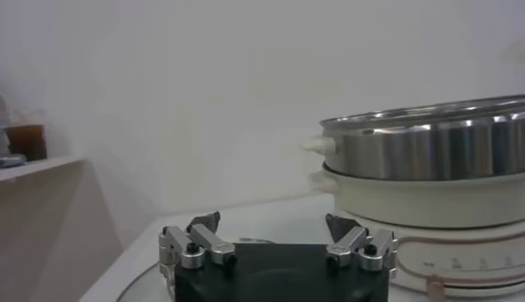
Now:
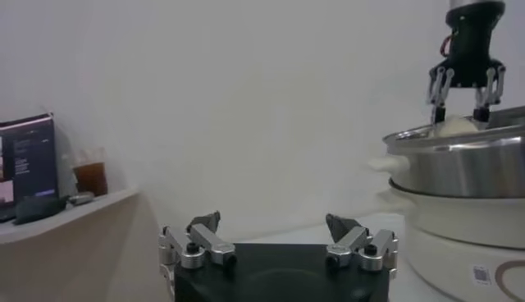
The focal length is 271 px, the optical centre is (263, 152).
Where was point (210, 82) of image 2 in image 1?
[165, 49]
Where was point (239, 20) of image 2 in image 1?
out of view
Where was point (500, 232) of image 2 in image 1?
[406, 213]
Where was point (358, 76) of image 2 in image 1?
[317, 59]
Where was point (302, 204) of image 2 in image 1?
[252, 182]
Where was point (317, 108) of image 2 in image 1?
[274, 87]
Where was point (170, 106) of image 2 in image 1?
[121, 70]
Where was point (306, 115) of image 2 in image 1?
[262, 93]
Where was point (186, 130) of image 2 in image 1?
[137, 97]
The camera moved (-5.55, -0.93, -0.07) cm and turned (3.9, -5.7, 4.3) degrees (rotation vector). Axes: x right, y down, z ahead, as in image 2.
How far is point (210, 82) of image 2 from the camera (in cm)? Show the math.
Match in image 1: (165, 49)
Lens distortion: small
Corrected for the turn = (165, 49) rotated by (-3.9, 5.7, -4.3) degrees = (190, 79)
Parallax in x = 190 - 210 = -20 px
Pixels from centre = 190 - 263 = -73 px
Depth = (focal length × move right - pixels from centre × move ahead) / parallax = (271 × (-5.55) - (-73) × (-0.07)) / (-20) = (-1504.05 - 5.11) / (-20) = -1509.16 / (-20) = 75.5 cm
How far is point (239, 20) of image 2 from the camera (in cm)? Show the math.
Match in image 1: out of view, so can't triangulate
Depth ≈ 72.6 cm
